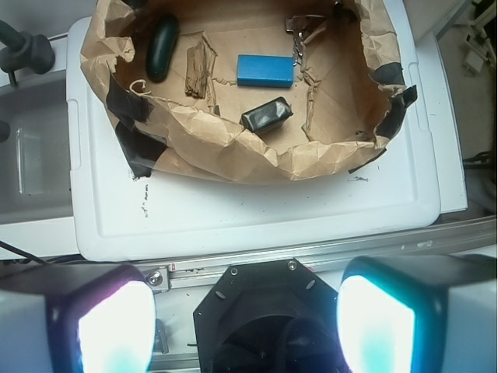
Pulling the plastic pickle to centre it in the picture: is the trailing edge its left or right side? left
For someone standing behind the camera and facing the same way, is the stubby black block located at <267, 115> to their right or left of the plastic pickle? right
If a sonar at the camera pinged, whose echo would come back last, the brown paper nest or the stubby black block located at <267, 115>? the stubby black block
